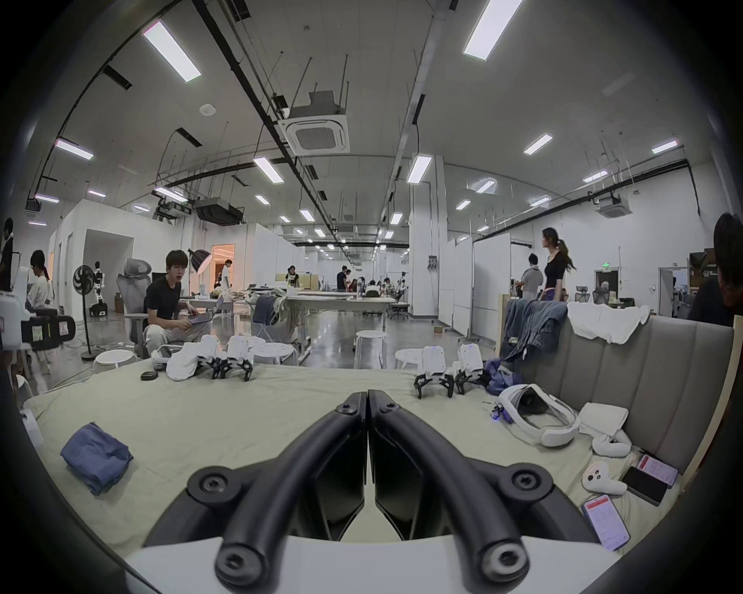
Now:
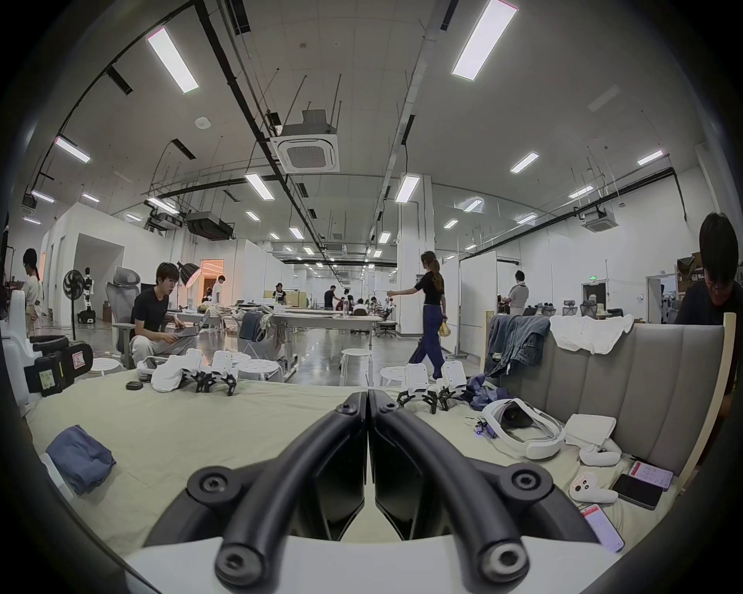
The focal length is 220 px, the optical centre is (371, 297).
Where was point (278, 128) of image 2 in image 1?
[285, 110]
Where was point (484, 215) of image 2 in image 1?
[497, 196]
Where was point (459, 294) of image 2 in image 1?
[473, 276]
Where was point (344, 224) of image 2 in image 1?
[355, 205]
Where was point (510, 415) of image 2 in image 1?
[526, 400]
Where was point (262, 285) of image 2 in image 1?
[273, 268]
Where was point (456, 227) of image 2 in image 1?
[469, 208]
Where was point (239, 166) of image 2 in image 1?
[247, 151]
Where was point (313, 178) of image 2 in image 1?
[322, 160]
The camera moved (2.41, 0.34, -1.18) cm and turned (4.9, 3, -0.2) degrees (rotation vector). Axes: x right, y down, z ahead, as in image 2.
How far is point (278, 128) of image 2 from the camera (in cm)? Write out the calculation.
Same point in image 1: (285, 110)
Lens distortion: too large to triangulate
Depth ≈ 382.7 cm
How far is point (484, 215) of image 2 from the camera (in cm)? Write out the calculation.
Same point in image 1: (497, 196)
Lens distortion: too large to triangulate
Depth ≈ 717.0 cm
